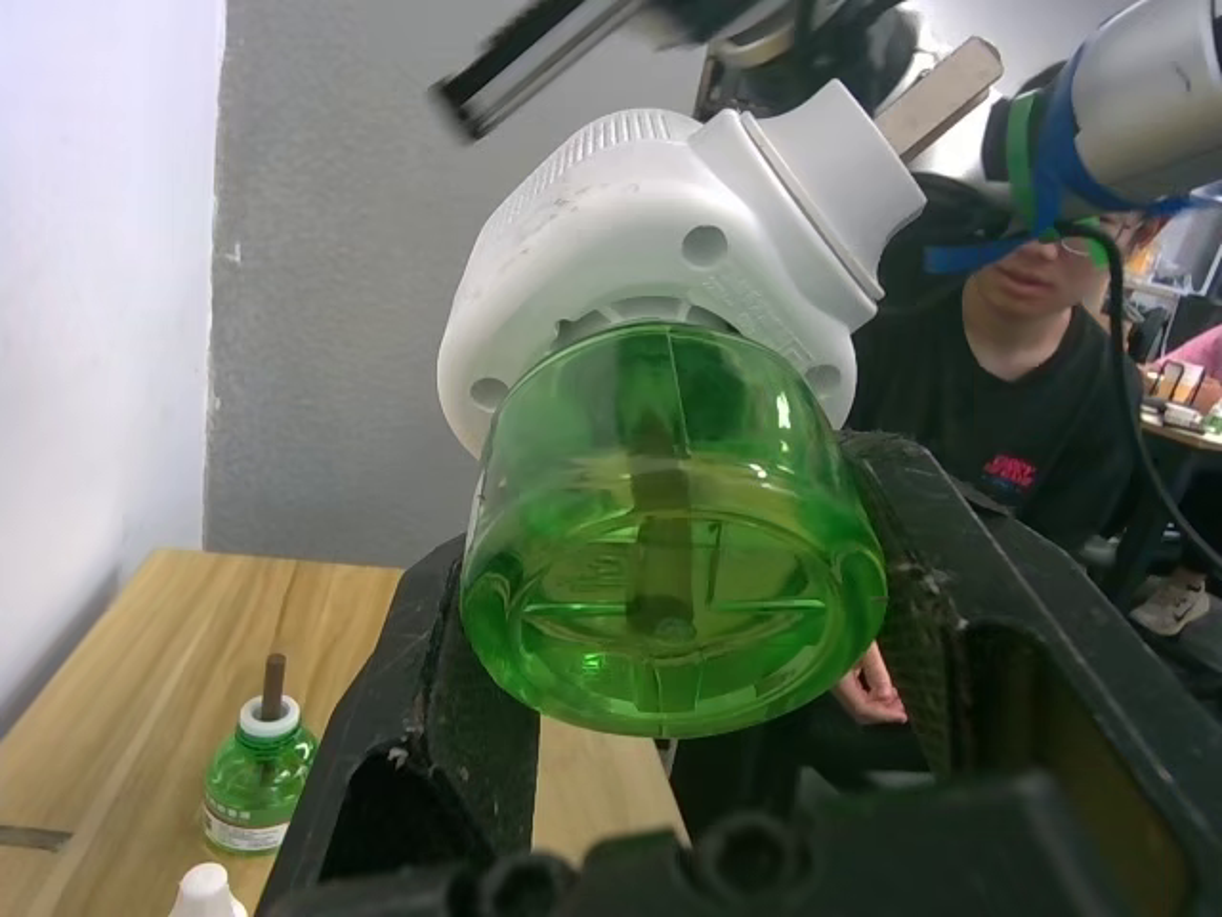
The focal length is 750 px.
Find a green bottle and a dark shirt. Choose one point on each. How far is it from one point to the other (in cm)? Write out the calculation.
Green bottle: at (260, 765), depth ≈ 26.1 cm
Dark shirt: at (1037, 440), depth ≈ 103.1 cm
Offset in the image plane ≈ 72.8 cm
Depth offset = 103.1 - 26.1 = 77.0 cm
Distance = √(offset in the image plane² + depth offset²) = √(72.8² + 77.0²) = 106.0 cm
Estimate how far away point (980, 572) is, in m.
0.066
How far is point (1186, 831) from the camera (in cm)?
5.8
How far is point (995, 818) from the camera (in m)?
0.055
